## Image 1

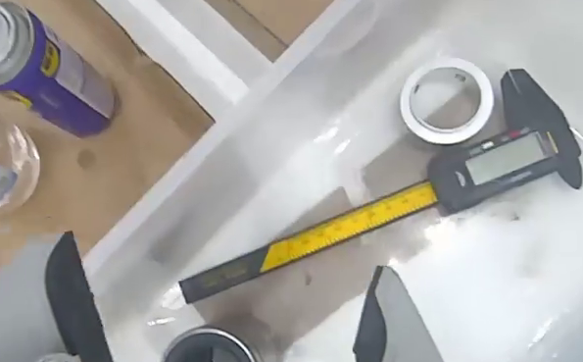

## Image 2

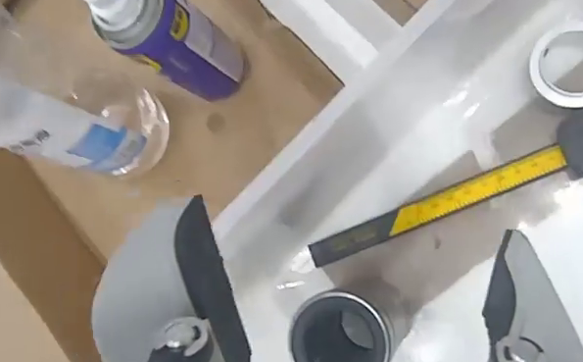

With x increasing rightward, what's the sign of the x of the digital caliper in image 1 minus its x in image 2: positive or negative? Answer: negative
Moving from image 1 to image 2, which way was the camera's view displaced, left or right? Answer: left
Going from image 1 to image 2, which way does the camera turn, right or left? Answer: left
